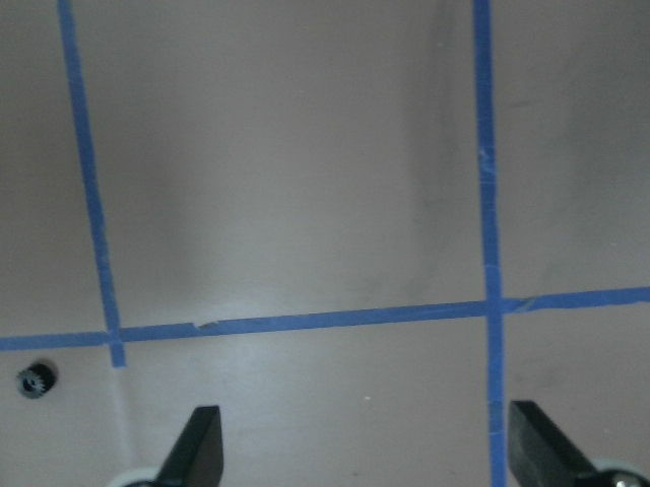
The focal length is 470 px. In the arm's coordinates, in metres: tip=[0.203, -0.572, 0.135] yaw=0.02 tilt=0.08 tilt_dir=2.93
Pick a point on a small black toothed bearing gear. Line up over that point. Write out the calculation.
Small black toothed bearing gear: pixel (37, 379)
Where the gripper would land: (363, 313)
Error right in the image ~ -0.221 m
Error up in the image ~ -0.045 m
Image right, in the arm's axes = (cos(yaw), sin(yaw)) = (cos(0.02), sin(0.02)) = (1.000, 0.020)
Image up, in the arm's axes = (-sin(yaw), cos(yaw)) = (-0.020, 1.000)
Move = error right * image right + error up * image up = -0.221 * (1.000, 0.020) + (-0.045) * (-0.020, 1.000) = (-0.220, -0.049) m
Target = tip + move = (0.203, -0.572) + (-0.220, -0.049) = (-0.017, -0.621) m
Length of the move = sqrt((-0.220)**2 + (-0.049)**2) = 0.225 m
Lined up already (within 0.02 m)? 0.225 >= 0.02, so no
